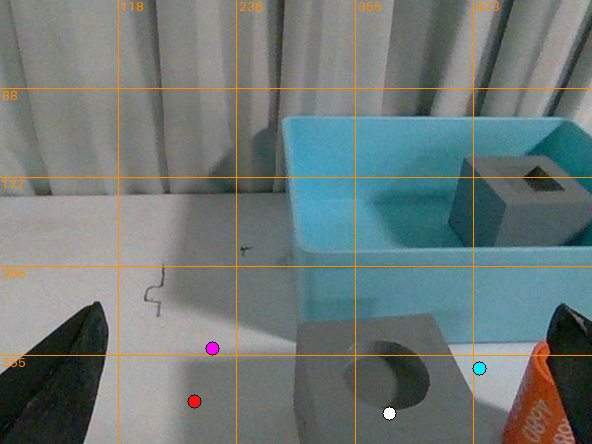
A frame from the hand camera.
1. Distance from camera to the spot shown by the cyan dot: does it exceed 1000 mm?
No.
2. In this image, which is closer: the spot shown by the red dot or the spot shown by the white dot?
The closer one is the spot shown by the white dot.
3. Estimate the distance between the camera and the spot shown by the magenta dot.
Around 438 mm.
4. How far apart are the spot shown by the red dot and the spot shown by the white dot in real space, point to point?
Just about 161 mm.
